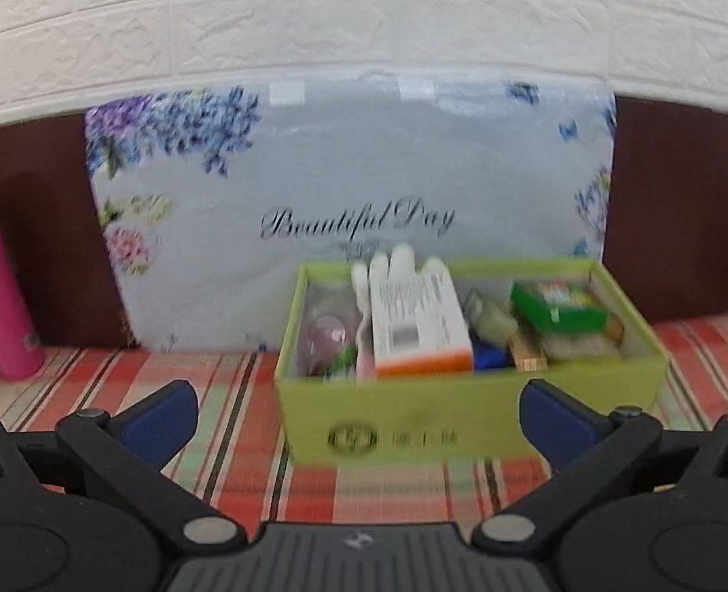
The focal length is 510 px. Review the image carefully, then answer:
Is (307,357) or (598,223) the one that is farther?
(598,223)

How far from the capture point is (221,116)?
390mm

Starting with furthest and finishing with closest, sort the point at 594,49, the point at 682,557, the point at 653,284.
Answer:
the point at 653,284 → the point at 594,49 → the point at 682,557

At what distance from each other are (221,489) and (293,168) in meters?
0.26

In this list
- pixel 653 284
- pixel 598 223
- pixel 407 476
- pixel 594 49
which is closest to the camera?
pixel 407 476

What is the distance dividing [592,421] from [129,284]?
1.505ft

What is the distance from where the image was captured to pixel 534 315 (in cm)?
36.0

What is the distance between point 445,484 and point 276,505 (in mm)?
120

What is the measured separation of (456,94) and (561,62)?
11.0cm

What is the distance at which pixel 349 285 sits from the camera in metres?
0.46

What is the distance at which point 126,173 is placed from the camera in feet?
1.33

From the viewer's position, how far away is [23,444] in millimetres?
81

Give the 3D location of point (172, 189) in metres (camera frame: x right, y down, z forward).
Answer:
(-0.169, -0.092, 0.416)

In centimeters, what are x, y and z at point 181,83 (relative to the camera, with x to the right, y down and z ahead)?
(-16.1, -18.5, 39.6)

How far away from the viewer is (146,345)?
0.50 metres

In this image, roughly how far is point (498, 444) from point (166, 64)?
414 millimetres

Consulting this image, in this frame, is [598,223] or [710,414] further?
[598,223]

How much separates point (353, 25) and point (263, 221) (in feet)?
0.62

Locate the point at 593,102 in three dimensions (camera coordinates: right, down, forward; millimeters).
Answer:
(206, -169, 392)

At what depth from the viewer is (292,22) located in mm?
375

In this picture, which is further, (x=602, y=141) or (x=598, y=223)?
(x=598, y=223)

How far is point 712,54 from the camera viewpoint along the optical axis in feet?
1.25

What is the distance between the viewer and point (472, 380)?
31.4 cm
